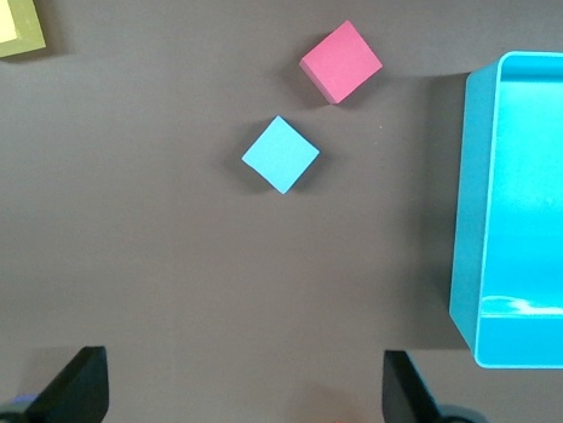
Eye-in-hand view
What's the distance from my viewpoint to point (455, 200)? I need it in cm. Just the number.
=> 56.2
How far does the camera sit from point (528, 320)? I need it in cm. Just the number.
=> 58.3
Tell me the distance from the viewpoint to point (461, 58). I need it in cm. Just the number.
=> 52.9
i need the depth for point (115, 200)
I need it in cm. Just the number.
=> 55.7
Estimate how far from the lens point (121, 279) is. I need it in cm. Just the number.
=> 57.7
So how far away from us is point (193, 310) in this picture? I need it in cm. Just the number.
=> 58.7
In this picture, how far from the camera is point (546, 1)? I need it in cm. Just the number.
=> 51.8
Any idea how far point (193, 310) is from point (461, 58)? I need it in cm. Just the number.
=> 43.9
